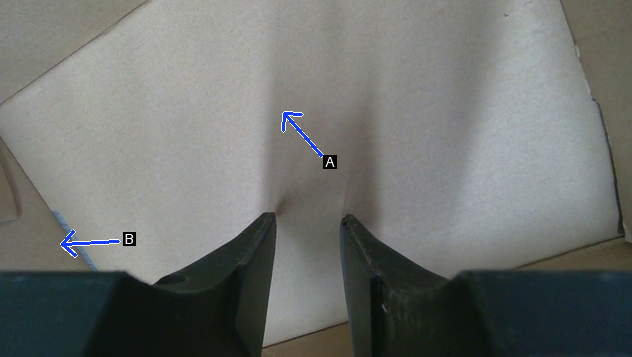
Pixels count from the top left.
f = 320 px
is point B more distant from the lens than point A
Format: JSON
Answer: {"answer": true}
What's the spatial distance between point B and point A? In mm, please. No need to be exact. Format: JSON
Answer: {"answer_mm": 147}
